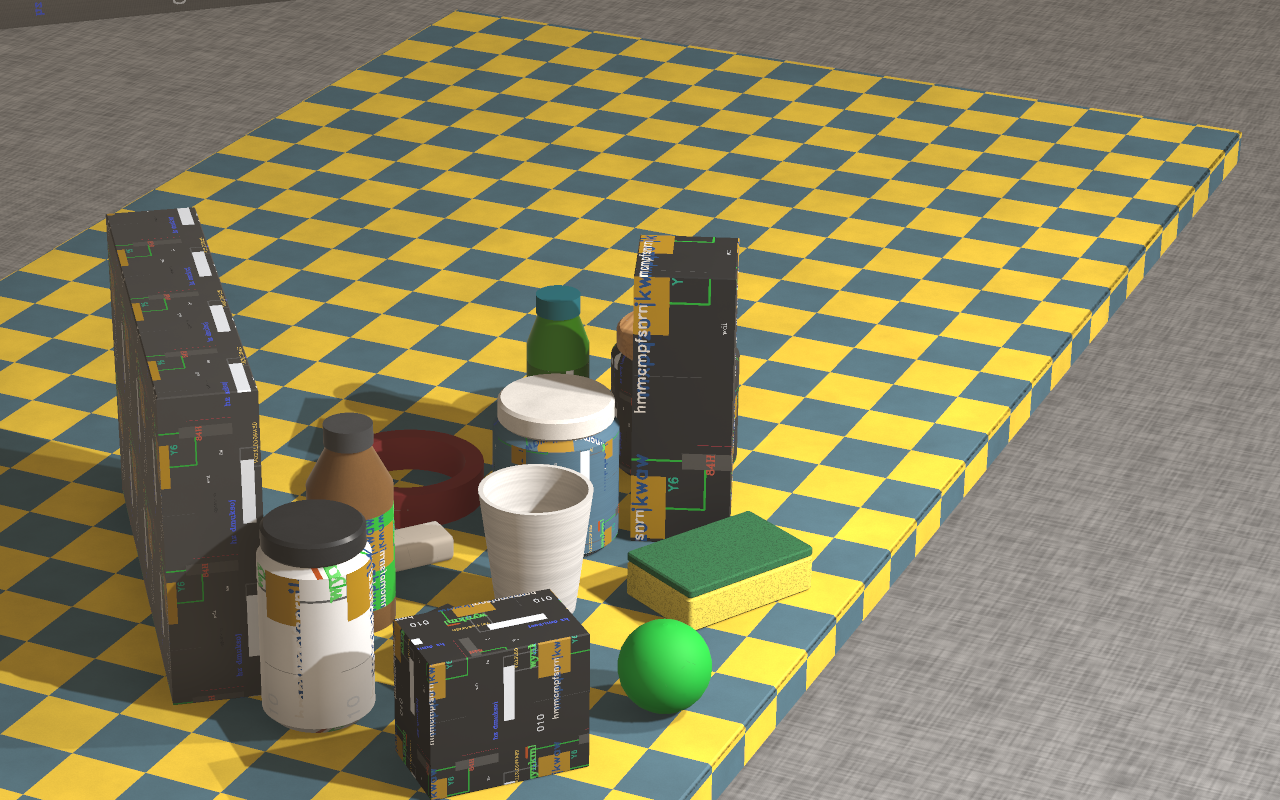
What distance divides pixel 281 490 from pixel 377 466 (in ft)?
0.726

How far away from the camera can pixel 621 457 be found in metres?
2.122

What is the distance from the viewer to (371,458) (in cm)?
189.5

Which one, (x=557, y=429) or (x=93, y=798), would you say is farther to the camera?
(x=557, y=429)

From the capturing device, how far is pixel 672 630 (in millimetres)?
1823

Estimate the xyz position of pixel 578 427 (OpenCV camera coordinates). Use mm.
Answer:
(-38, 17, 1977)

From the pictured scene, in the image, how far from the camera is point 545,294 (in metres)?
2.111

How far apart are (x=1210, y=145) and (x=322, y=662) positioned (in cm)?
121.4

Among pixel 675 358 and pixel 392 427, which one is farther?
pixel 392 427

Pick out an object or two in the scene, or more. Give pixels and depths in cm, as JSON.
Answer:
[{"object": "plug", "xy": [422, 545], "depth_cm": 199.9}, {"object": "ball", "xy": [664, 666], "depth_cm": 181.2}]

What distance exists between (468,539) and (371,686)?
0.760 feet

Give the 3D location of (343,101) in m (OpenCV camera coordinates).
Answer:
(-0.263, -0.265, 2.808)

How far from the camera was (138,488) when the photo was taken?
1956mm

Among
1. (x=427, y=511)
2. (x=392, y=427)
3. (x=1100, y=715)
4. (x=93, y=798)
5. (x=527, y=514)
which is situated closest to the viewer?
(x=93, y=798)

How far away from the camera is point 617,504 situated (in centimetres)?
203.0

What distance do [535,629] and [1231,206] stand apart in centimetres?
291.9

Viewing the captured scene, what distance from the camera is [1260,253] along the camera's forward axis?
14.247 ft

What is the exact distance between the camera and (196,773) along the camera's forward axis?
1.777 meters
